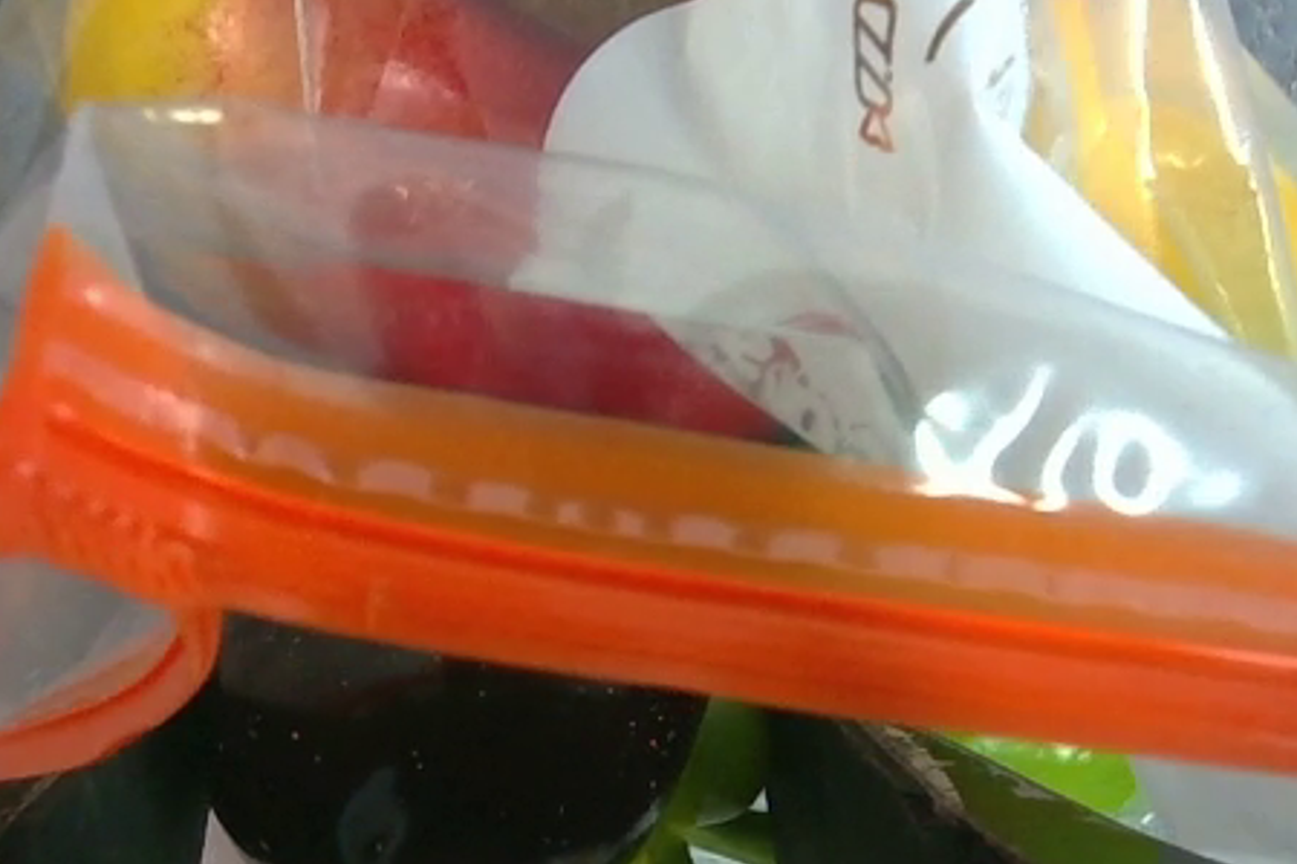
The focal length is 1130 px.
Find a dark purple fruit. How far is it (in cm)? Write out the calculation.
Pixel: (446, 804)
Edge pixels: (215, 768), (639, 840)
Size in pixels = √((639 − 215)² + (840 − 768)²) = 430 px
True size ≈ 4.6 cm
Distance = focal length × true size / size in pixels = 1130 × 4.6 / 430 = 12.1 cm
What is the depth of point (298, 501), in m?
0.088
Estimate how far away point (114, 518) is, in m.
0.089
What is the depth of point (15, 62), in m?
0.153
